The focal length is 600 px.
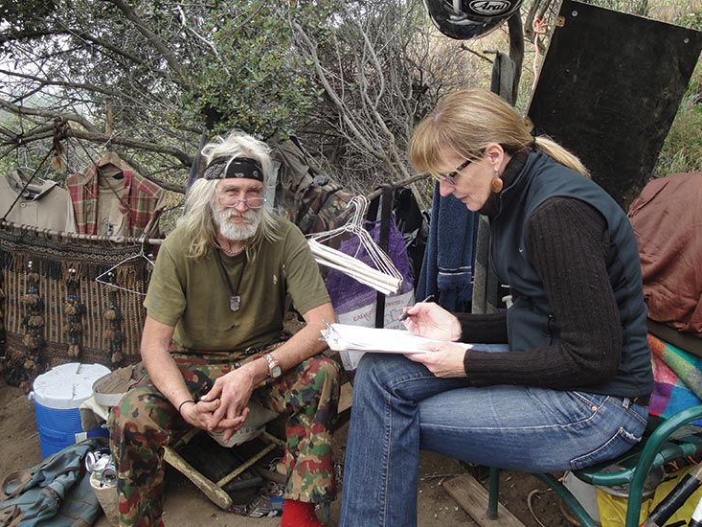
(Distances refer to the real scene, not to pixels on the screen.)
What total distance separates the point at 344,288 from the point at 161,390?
109cm

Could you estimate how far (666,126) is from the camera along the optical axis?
2.65 metres

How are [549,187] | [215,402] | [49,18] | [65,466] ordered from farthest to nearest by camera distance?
[49,18] > [65,466] > [215,402] > [549,187]

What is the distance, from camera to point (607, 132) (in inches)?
105

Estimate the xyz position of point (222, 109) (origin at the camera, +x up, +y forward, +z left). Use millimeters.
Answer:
(948, 3715, 791)

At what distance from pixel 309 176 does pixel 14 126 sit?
129 inches

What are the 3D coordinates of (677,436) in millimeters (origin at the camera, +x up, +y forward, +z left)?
(-555, 1937, -1048)

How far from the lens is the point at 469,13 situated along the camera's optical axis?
2316 mm

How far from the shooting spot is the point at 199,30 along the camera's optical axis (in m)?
4.33

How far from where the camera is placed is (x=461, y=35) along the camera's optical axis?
2417mm

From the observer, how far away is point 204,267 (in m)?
2.73

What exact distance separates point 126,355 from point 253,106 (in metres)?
1.73

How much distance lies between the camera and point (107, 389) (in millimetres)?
2997

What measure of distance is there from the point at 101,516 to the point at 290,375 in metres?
1.13

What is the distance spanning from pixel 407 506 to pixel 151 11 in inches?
152

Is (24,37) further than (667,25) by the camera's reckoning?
Yes

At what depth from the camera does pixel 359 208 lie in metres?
3.09

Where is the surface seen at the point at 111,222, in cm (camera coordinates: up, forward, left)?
(26, 392, 156)

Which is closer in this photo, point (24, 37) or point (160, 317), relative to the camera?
point (160, 317)

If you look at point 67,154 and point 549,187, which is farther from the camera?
point 67,154

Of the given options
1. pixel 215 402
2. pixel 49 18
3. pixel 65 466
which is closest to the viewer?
pixel 215 402

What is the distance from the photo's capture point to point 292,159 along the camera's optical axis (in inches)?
145

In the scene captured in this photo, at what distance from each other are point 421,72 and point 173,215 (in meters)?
2.63
